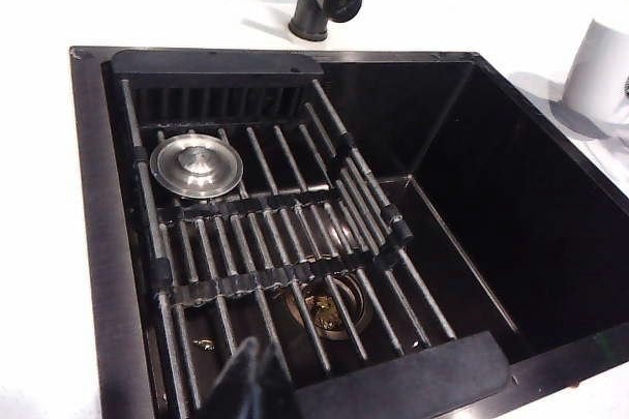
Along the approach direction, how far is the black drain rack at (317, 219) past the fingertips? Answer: Approximately 30.8 centimeters.
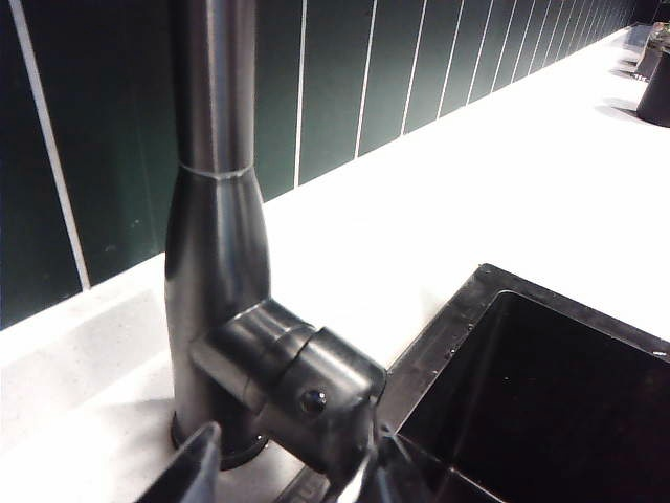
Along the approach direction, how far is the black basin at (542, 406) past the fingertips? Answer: Approximately 20.6 centimeters.
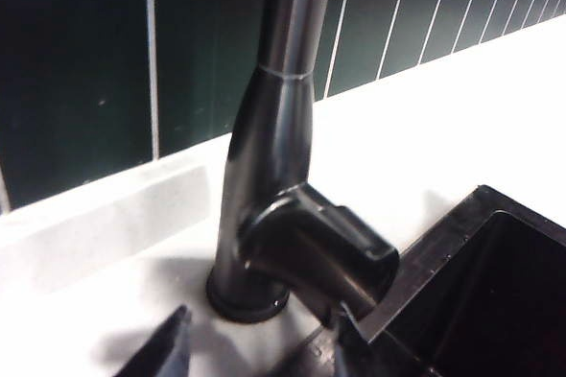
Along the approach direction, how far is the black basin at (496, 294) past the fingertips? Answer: Approximately 21.1 centimeters.
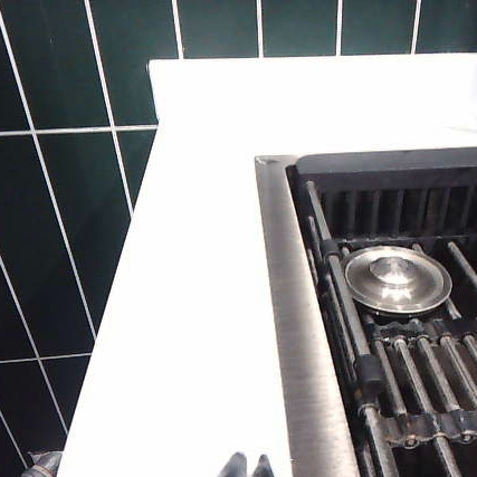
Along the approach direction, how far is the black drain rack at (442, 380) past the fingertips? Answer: Approximately 17.7 centimeters.
